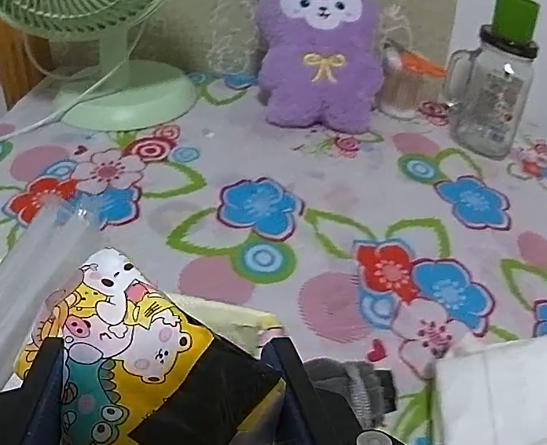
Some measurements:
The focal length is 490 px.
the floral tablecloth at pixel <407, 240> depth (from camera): 404 millimeters
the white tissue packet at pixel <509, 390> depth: 244 millimeters
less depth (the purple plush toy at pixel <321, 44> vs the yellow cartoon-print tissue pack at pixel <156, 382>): the yellow cartoon-print tissue pack
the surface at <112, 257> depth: 135 millimeters
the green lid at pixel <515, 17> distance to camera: 448 millimeters
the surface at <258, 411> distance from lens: 94 millimeters
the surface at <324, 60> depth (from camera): 502 millimeters
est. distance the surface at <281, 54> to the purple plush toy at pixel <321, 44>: 45 millimeters
